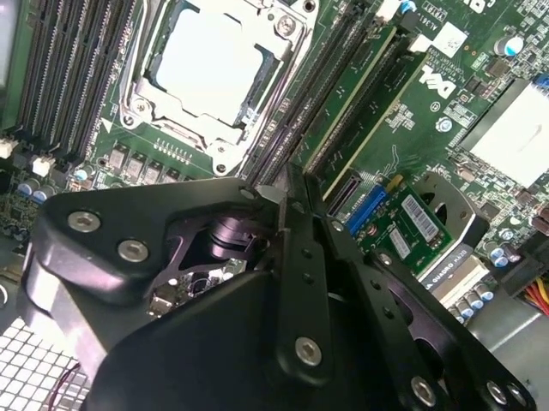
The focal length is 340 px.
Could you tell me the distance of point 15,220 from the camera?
21.8cm

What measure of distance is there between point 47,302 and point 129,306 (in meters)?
0.02

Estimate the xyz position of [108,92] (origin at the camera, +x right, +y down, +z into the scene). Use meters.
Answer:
(-0.087, -0.058, 0.178)

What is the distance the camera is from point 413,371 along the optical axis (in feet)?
0.23

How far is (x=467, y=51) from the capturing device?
6.48 inches

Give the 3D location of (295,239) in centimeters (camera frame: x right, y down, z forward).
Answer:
(0.7, 1.1, 10.2)

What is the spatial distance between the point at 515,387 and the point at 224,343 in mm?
76

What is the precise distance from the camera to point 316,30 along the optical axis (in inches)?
6.33

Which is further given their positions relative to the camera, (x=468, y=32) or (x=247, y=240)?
(x=468, y=32)

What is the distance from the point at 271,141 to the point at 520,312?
0.19 metres

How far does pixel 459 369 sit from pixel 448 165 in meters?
0.13

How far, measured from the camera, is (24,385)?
16.6 cm

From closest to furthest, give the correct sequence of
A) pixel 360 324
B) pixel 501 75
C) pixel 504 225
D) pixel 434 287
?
pixel 360 324 < pixel 434 287 < pixel 501 75 < pixel 504 225

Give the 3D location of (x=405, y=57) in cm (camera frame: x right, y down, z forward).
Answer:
(6.0, -6.6, 15.3)

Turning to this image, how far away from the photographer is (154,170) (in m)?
0.19

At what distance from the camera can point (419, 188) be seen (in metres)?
0.17

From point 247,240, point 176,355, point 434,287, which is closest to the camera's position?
point 176,355

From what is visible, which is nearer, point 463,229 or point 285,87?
point 463,229

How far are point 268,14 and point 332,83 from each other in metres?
0.04

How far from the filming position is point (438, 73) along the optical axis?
17.0 centimetres

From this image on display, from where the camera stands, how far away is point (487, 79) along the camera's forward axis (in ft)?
0.56

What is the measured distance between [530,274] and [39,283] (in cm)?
24.6

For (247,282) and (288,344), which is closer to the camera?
(288,344)
